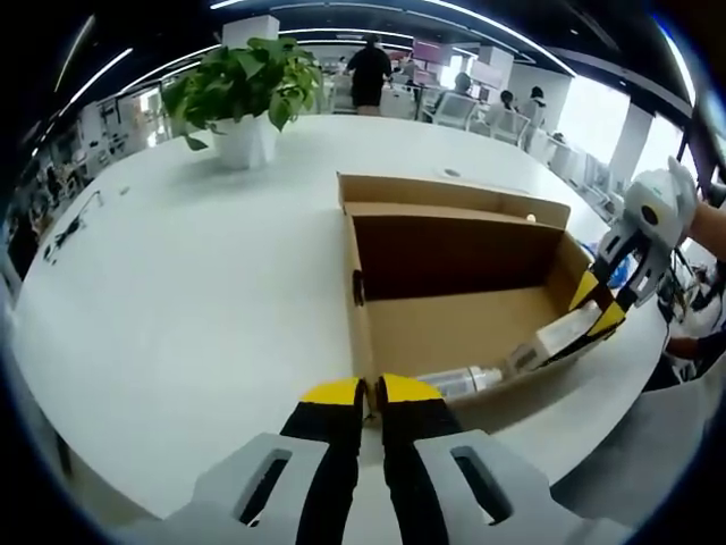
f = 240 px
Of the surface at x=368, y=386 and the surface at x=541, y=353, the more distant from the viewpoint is the surface at x=541, y=353.
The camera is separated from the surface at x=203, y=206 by 344 mm.
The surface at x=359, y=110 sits 2342 mm from the camera.
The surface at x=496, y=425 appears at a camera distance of 148 mm.
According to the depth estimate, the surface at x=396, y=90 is 2342 mm from the camera.
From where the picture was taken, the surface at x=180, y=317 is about 201 mm away.
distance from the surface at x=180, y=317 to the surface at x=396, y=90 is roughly 3167 mm
